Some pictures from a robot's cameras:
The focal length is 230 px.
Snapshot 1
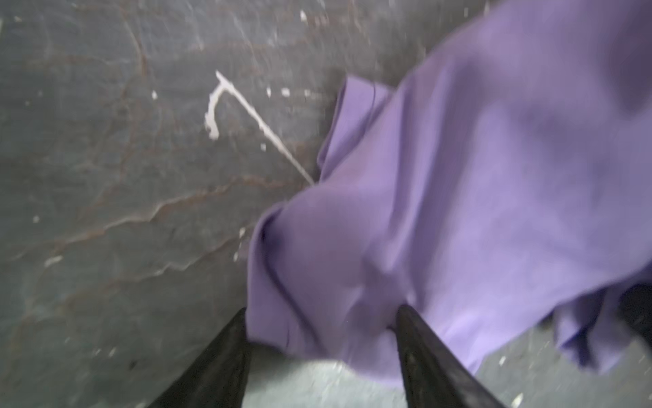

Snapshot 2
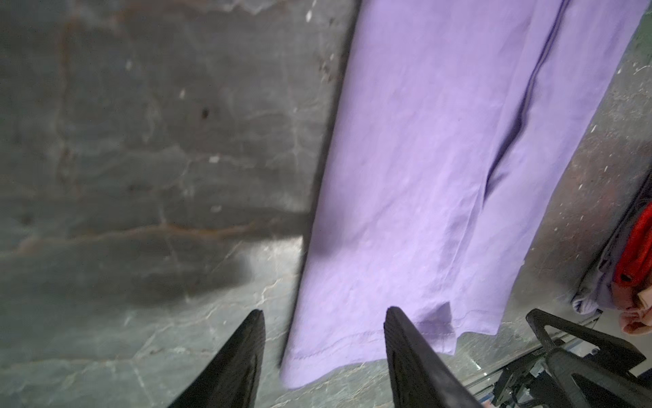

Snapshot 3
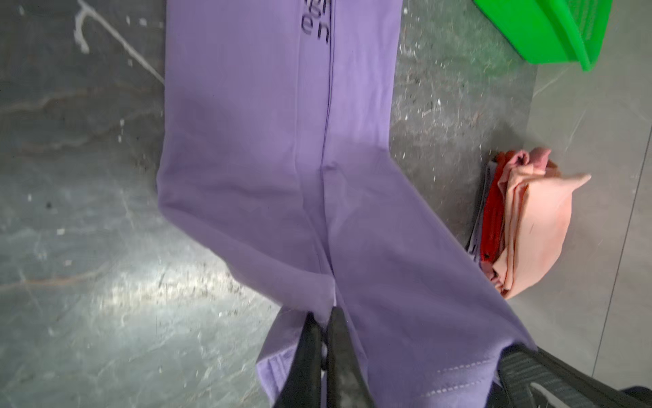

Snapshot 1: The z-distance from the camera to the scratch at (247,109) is 100 mm.
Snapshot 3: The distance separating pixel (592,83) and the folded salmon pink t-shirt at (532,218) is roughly 367 mm.
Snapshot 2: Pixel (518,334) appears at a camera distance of 313 mm.
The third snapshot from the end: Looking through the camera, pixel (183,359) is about 91 mm away.
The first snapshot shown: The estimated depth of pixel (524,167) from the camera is 86 mm.
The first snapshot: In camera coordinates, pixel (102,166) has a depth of 86 mm.
